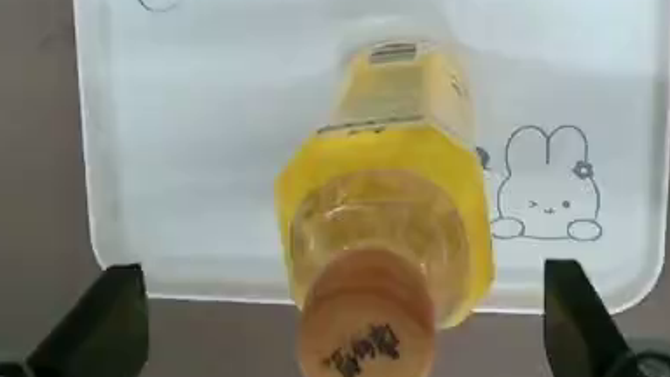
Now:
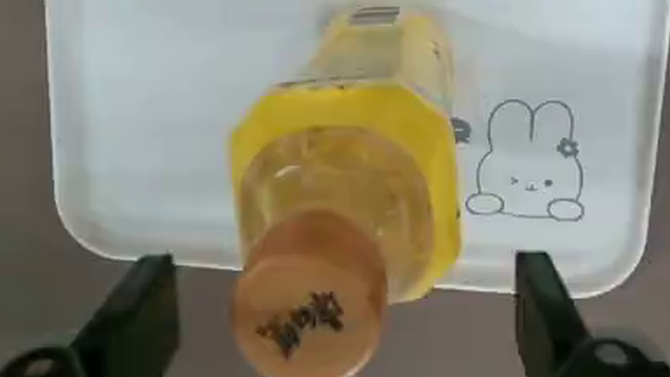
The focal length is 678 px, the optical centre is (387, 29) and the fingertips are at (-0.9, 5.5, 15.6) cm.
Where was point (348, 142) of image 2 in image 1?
[389, 183]
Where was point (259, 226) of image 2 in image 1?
[312, 265]
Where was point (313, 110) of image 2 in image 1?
[353, 155]
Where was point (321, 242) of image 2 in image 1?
[374, 278]
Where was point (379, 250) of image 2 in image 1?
[425, 282]
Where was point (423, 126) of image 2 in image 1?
[454, 163]
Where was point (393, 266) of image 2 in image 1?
[438, 295]
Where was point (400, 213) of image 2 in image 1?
[440, 246]
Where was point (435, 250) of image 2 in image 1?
[471, 278]
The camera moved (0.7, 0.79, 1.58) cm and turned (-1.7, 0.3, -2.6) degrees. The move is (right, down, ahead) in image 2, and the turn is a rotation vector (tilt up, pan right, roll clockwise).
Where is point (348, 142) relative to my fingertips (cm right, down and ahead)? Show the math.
Same point in image 1: (389, 183)
Lens distortion: small
Without the rotation = (389, 183) rotated by (1.7, -0.3, 2.6) degrees = (379, 162)
Parallax in x = 379 - 348 = 31 px
Pixels from centre = 379 - 387 = -8 px
Depth = (focal length * move right - pixels from centre * move ahead) / parallax = (678 * 0.7 - (-8) * 1.58) / 31 = (474.6 - (-12.64)) / 31 = 487.24 / 31 = 15.7 cm
Right of the camera = (x - centre x) * depth / focal length = (348 - 387) * 15.7 / 678 = -0.9 cm
Down from the camera = (y - centre y) * depth / focal length = (142 - 29) * 15.7 / 678 = 2.6 cm
From the fingertips = (right, down, depth) - fingertips = (-0.9, 2.6, 15.7) - (-0.9, 5.5, 15.6) = (0.0, -2.9, 0.1) cm
Between the fingers? no
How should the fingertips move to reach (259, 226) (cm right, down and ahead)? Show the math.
Same point in image 1: (312, 265)
Lens distortion: small
Without the rotation = (312, 265) rotated by (1.7, -0.3, 2.6) degrees = (299, 239)
Parallax in x = 299 - 259 = 40 px
Pixels from centre = 299 - 387 = -88 px
Depth = (focal length * move right - pixels from centre * move ahead) / parallax = (678 * 0.7 - (-88) * 1.58) / 40 = (474.6 - (-139.04)) / 40 = 613.64 / 40 = 15.3 cm
Right of the camera = (x - centre x) * depth / focal length = (259 - 387) * 15.3 / 678 = -2.9 cm
Down from the camera = (y - centre y) * depth / focal length = (226 - 29) * 15.3 / 678 = 4.4 cm
From the fingertips = (right, down, depth) - fingertips = (-2.9, 4.4, 15.3) - (-0.9, 5.5, 15.6) = (-2.0, -1.1, -0.3) cm
Between the fingers? maybe
